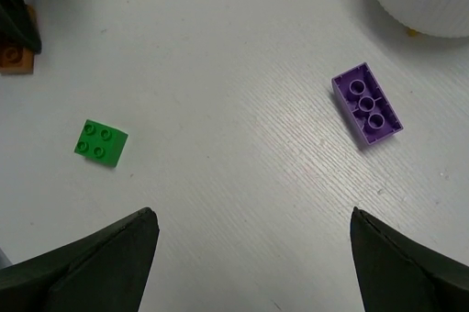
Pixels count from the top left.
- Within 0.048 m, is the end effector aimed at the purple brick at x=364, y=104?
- No
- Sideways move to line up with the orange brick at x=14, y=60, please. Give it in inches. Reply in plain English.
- Compared with the fingertips, the orange brick at x=14, y=60 sits off to the side by 9.2 in left.
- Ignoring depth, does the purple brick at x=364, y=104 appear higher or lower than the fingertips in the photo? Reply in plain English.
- The purple brick at x=364, y=104 is higher in the photo.
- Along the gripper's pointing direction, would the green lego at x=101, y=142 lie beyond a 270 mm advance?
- No
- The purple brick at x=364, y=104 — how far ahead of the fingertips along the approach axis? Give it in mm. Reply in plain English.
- The forward offset of the purple brick at x=364, y=104 from the gripper's fingertips along the gripper's axis is 159 mm.
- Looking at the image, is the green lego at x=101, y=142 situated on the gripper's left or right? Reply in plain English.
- For alignment with the green lego at x=101, y=142, the direction of travel is left.
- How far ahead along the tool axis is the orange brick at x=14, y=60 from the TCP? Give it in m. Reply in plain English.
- Projected onto the approach axis, the distance from the fingertips to the orange brick at x=14, y=60 comes to 0.213 m.
